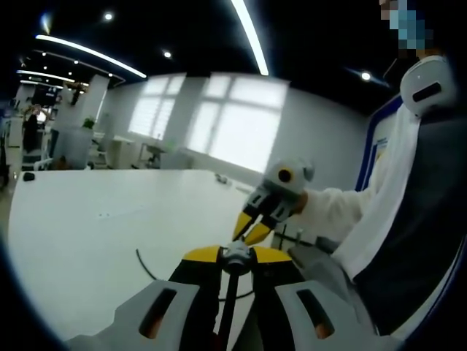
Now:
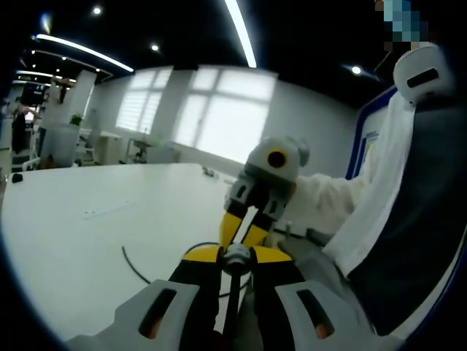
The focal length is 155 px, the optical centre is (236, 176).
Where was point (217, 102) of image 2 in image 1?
[230, 110]
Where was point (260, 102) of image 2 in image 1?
[272, 109]
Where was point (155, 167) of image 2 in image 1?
[168, 172]
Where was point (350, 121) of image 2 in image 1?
[361, 127]
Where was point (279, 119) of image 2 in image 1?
[291, 127]
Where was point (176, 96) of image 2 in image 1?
[189, 102]
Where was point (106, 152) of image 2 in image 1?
[119, 156]
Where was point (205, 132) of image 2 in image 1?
[218, 139]
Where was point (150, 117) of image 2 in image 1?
[163, 123]
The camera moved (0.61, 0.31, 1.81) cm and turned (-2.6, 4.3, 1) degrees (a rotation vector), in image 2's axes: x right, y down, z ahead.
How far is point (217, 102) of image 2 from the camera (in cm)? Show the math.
Match in image 1: (230, 110)
Lens distortion: too large to triangulate
Depth by eye: about 251.6 cm
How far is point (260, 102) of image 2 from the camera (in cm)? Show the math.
Match in image 1: (272, 109)
Lens distortion: too large to triangulate
Depth by eye: about 237.6 cm
